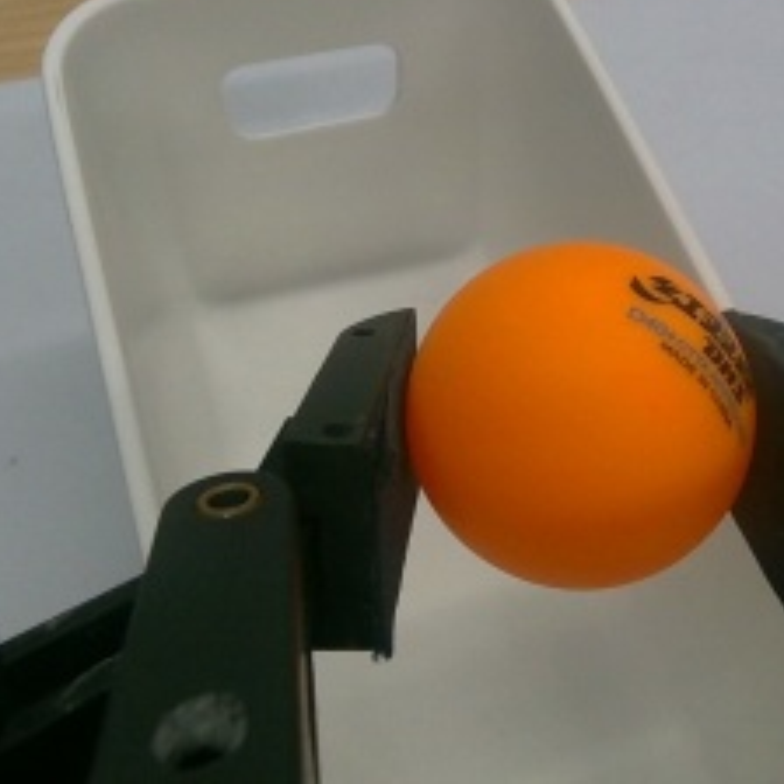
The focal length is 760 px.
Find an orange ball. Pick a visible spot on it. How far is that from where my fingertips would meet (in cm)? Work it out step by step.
Where the fingertips would meet: at (557, 377), depth ≈ 11.2 cm
Orange ball: at (579, 386), depth ≈ 7.9 cm
Forward = object depth - fingertip depth = 7.9 - 11.2 = -3.3 cm
Right of the fingertips ≈ -0.1 cm
Down from the fingertips ≈ 0.0 cm
Straight-line distance = √(forward² + right² + down²) = √((-3.3)² + (-0.1)² + 0.0²) = 3.3 cm
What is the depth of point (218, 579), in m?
0.061
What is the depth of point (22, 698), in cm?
6.4
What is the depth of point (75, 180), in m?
0.120
